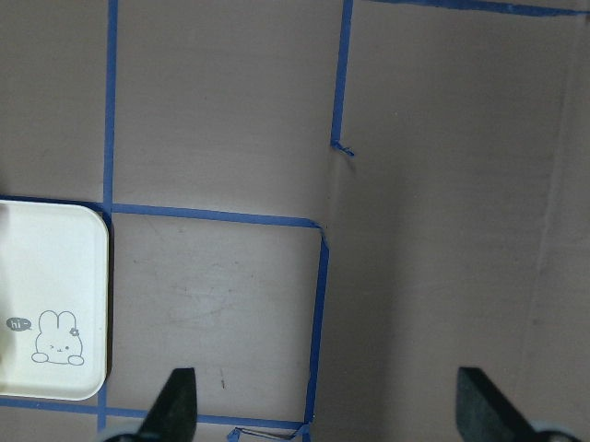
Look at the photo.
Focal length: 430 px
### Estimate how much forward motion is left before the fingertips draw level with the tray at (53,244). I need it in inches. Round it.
I'd say 12 inches.

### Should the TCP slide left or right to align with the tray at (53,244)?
The tray at (53,244)? left.

